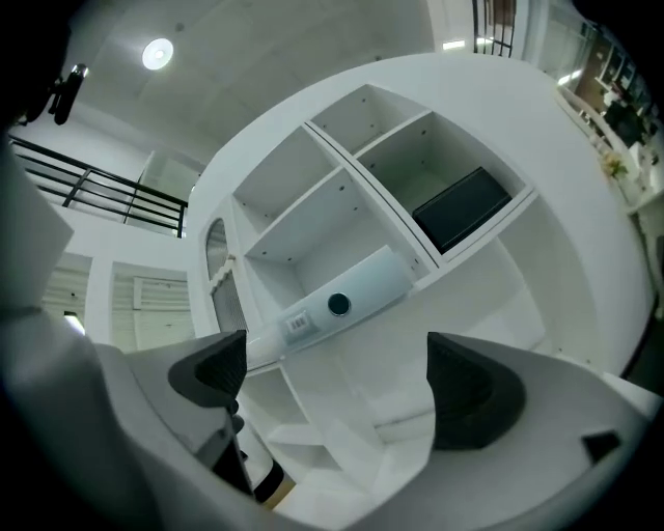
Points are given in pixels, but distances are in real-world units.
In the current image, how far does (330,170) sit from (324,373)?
32.97 inches

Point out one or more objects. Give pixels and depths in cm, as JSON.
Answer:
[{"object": "slab", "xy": [337, 299], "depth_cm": 18.5}, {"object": "dark box", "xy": [462, 207], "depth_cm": 23.6}]

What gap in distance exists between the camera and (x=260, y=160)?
0.52 metres

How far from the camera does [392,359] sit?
1.498 ft

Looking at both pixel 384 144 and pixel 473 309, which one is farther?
pixel 473 309

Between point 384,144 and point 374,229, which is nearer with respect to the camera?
point 384,144

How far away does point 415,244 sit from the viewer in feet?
0.85

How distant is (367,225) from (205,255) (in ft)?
2.24

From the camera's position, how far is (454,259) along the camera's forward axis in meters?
0.23

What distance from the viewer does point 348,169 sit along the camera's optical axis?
0.34m

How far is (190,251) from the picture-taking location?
1397 mm

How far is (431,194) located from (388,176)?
17.1 cm

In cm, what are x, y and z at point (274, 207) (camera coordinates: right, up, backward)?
(-30.5, 27.3, -74.1)

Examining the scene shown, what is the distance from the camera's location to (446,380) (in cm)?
6.9

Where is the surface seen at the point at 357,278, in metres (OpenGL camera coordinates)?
(0.027, -0.019, -0.181)

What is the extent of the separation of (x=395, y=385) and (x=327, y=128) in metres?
0.97

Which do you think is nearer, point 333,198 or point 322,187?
point 322,187

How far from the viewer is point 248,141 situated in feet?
3.89
